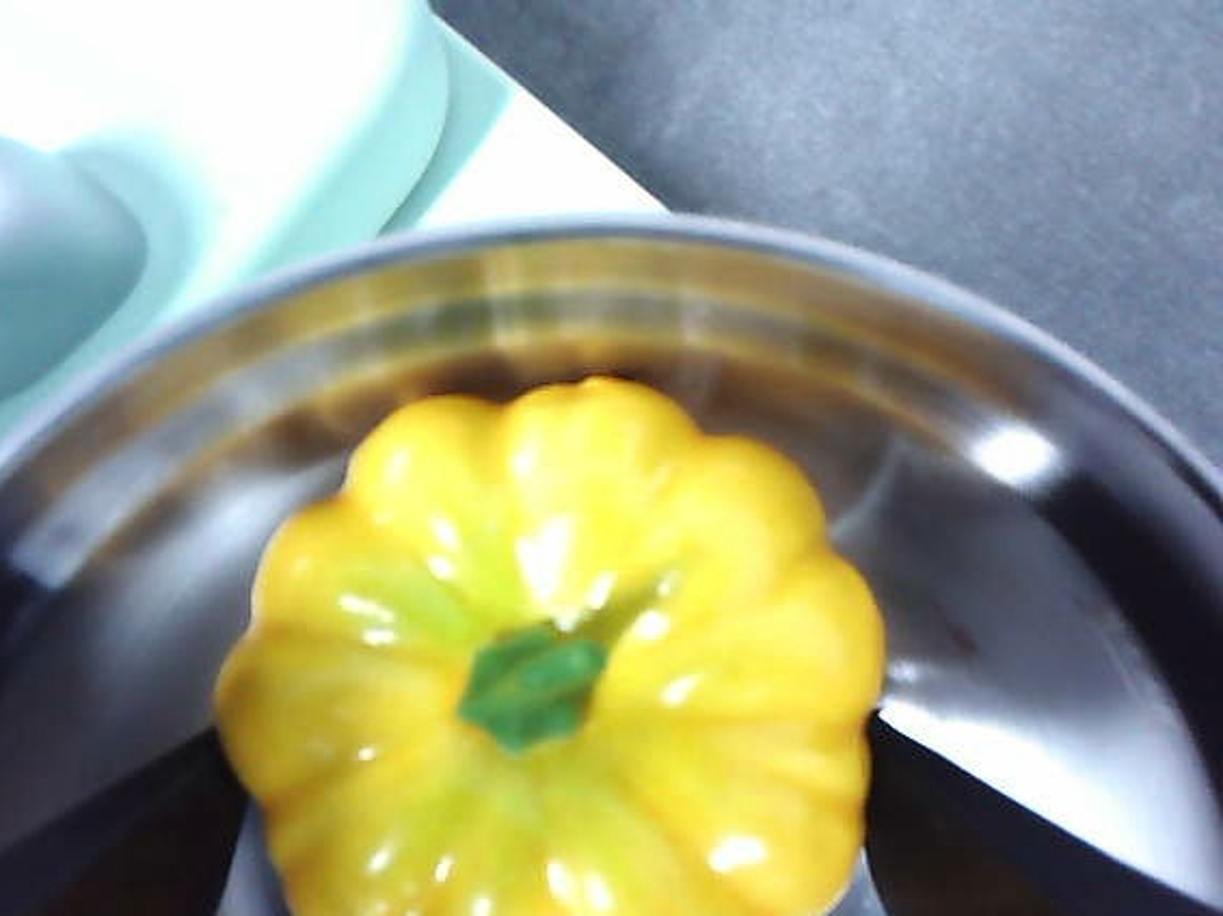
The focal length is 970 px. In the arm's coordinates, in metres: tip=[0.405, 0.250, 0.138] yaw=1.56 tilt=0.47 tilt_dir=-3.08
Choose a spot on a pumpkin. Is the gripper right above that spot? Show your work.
Pumpkin: pixel (554, 701)
Where the gripper would land: (556, 749)
Error right in the picture ≈ 0.000 m
Error up in the picture ≈ 0.008 m
Picture right, in the arm's axes = (cos(yaw), sin(yaw)) = (cos(1.56), sin(1.56)) = (0.011, 1.000)
Picture up, in the arm's axes = (-sin(yaw), cos(yaw)) = (-1.000, 0.011)
Move = error right × picture right + error up × picture up = 0.000 × (0.011, 1.000) + 0.008 × (-1.000, 0.011) = (-0.008, 0.000) m
Target = tip + move = (0.405, 0.250) + (-0.008, 0.000) = (0.397, 0.250) m
Distance to move = √((-0.008)² + 0.000²) = 0.008 m
Lined up (within 0.02 m)? 0.008 < 0.02, so yes
